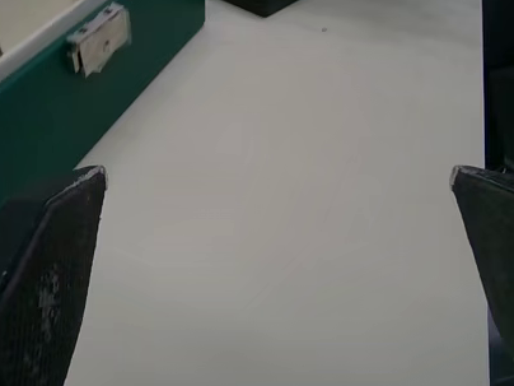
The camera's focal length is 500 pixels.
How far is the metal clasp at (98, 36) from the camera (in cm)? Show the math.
Real span ≈ 1.6 cm
Opposite edges: (88, 23), (111, 55)
Apparent span = √((111 − 88)² + (55 − 23)²) = 39 px
Depth = focal length × real span / apparent span = 500 × 1.6 / 39 = 20.5 cm
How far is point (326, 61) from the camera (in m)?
0.28
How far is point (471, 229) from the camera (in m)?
0.09
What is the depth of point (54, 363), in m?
0.07
